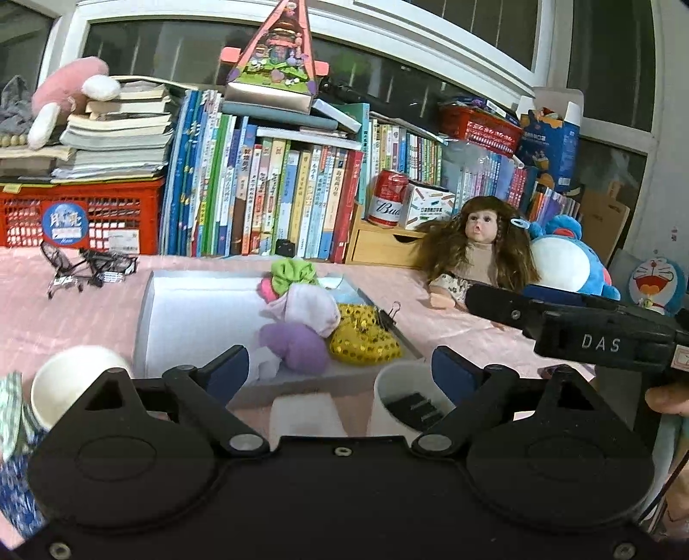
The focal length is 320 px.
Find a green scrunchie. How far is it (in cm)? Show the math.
Position in the image: (288, 271)
Opposite edges: (271, 281), (313, 266)
Apparent span = √((313 - 271)² + (281 - 266)²) = 45 px
True span ≈ 6.1 cm
Distance = focal length · true span / apparent span = 320 · 6.1 / 45 = 43.4 cm
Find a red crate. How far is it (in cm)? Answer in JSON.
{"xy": [463, 123], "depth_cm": 69.3}
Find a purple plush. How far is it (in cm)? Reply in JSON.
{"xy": [295, 343], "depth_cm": 32.2}
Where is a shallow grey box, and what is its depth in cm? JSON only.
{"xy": [194, 313], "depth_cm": 37.8}
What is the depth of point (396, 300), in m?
0.552
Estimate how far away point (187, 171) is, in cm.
47.9
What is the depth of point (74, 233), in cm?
41.6
